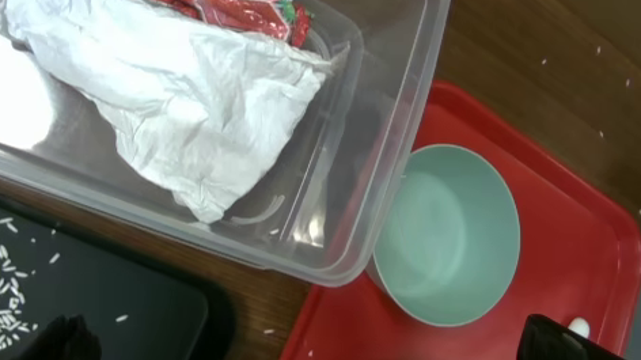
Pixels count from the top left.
| spatial distance the point at 272,26 to the black tray at 152,330 (inches) | 8 |
| distance from camera to the white napkin at 174,87 (inches) | 10 |
| measured depth of the point at 404,302 (inches) | 13 |
| front-most of the point at 230,317, the point at 592,253 | point at 230,317 |
